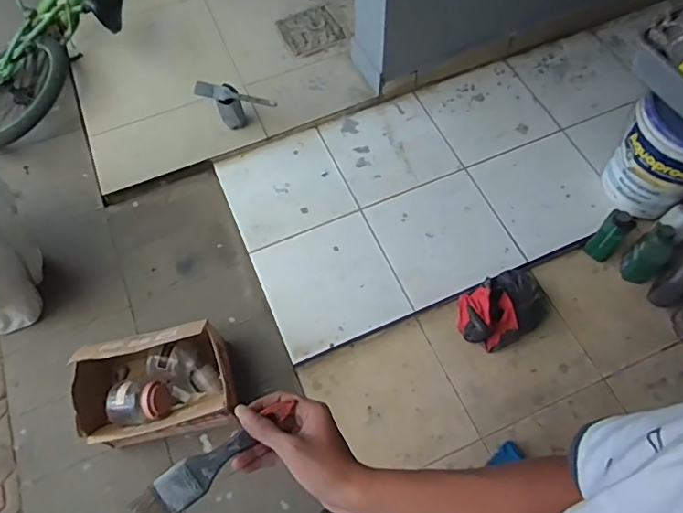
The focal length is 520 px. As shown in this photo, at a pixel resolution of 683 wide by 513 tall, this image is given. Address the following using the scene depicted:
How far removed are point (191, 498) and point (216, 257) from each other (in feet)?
4.529

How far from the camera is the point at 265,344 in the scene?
1.642 m

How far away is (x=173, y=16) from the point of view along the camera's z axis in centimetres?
222.7

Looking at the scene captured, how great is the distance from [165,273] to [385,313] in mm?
759

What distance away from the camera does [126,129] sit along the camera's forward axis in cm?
205.4

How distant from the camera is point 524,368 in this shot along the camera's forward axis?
1.540 m

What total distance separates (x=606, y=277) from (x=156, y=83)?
1827mm

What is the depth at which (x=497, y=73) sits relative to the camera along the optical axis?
2.114 m

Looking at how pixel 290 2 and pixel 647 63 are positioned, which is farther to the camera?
pixel 290 2

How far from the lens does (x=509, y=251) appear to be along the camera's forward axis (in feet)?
5.694

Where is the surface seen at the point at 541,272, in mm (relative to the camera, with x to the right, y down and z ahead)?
(659, 54, 1723)

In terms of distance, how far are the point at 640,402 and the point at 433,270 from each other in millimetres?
704

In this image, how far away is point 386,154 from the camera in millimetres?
1921

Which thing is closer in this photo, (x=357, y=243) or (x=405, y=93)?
(x=357, y=243)

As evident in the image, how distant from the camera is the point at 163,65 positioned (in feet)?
7.022

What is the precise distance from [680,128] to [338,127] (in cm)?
110.9

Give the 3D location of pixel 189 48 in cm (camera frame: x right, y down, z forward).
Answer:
(-62.7, -85.8, 216.7)

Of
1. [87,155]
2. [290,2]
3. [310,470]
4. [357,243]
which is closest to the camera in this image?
[310,470]

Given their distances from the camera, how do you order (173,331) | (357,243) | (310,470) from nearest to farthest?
(310,470)
(173,331)
(357,243)

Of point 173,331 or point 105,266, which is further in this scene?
point 105,266

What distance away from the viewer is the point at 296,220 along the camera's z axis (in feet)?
5.942

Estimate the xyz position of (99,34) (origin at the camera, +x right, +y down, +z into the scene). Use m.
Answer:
(-1.026, -0.940, 2.220)

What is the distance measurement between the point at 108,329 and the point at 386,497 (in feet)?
4.862
